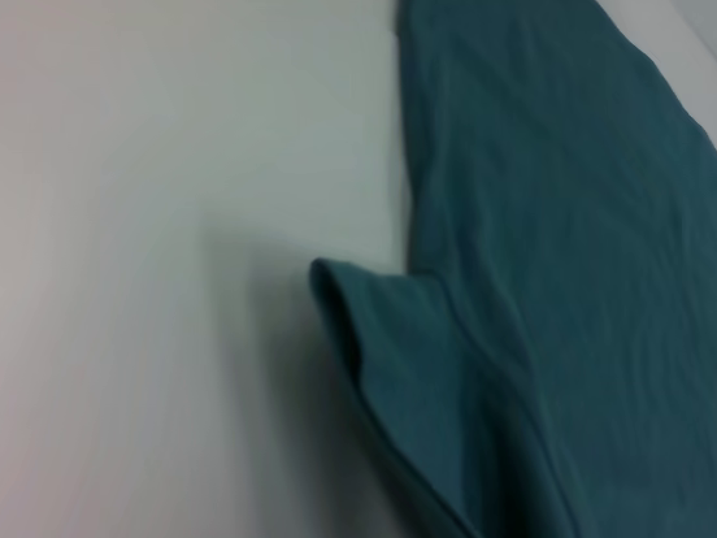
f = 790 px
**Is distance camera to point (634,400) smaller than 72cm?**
Yes.

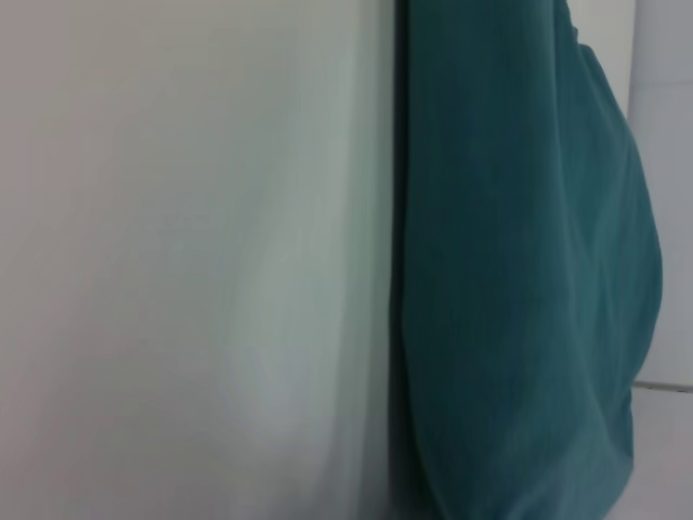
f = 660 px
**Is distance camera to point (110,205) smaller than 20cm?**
Yes.

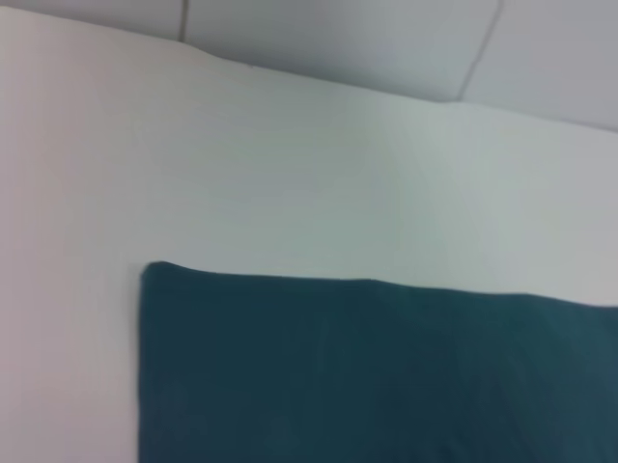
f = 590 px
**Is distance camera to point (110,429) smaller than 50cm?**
Yes.

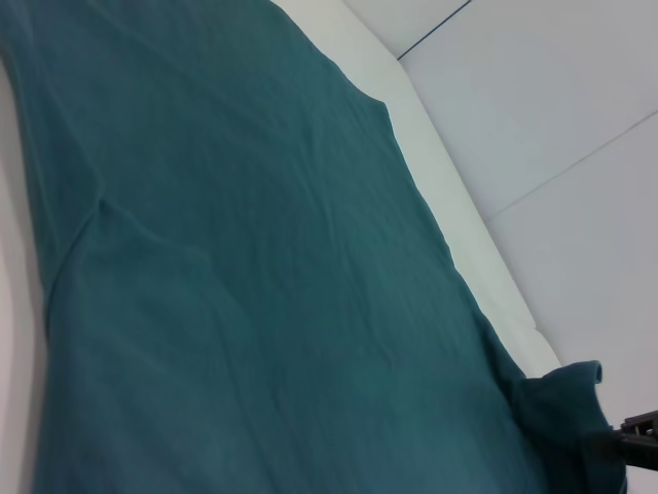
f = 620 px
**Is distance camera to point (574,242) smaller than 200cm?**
Yes.

